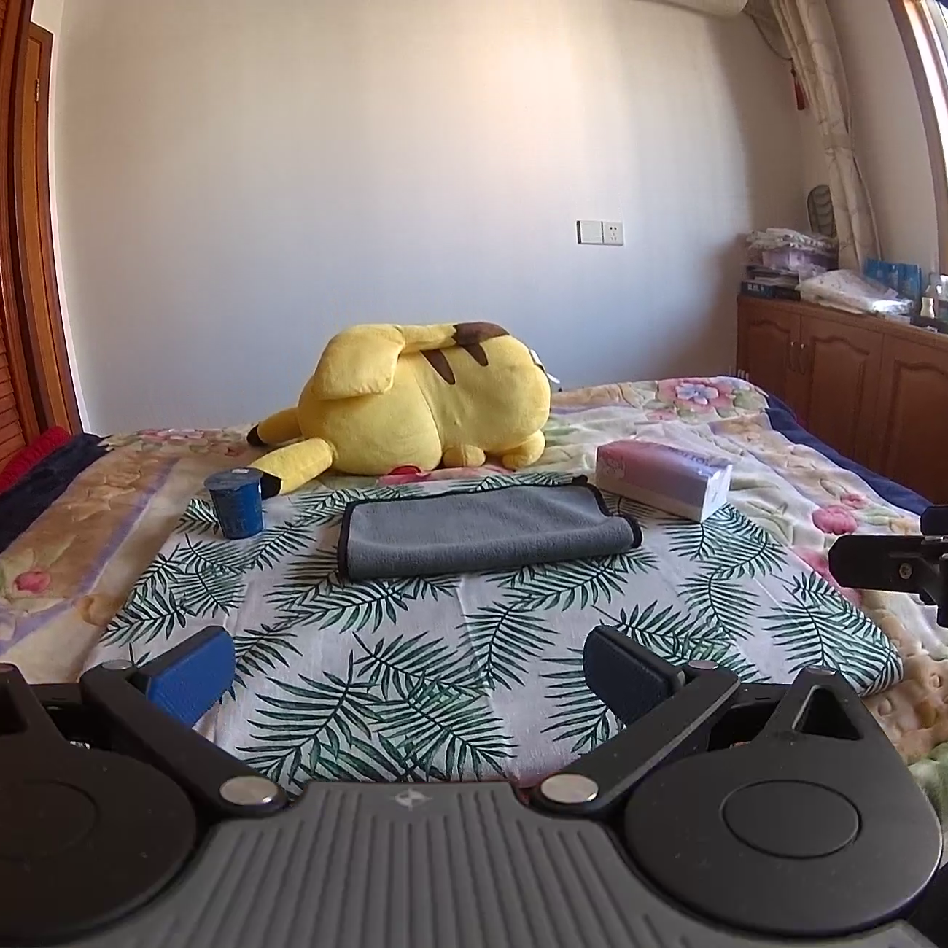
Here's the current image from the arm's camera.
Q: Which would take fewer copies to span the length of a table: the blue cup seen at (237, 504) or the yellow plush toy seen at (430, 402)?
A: the yellow plush toy
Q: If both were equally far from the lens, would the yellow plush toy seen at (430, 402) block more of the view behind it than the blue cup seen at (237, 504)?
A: yes
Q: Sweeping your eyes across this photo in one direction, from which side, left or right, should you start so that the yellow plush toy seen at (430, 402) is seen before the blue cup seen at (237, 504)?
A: right
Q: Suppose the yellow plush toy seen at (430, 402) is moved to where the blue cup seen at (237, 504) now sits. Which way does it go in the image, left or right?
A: left
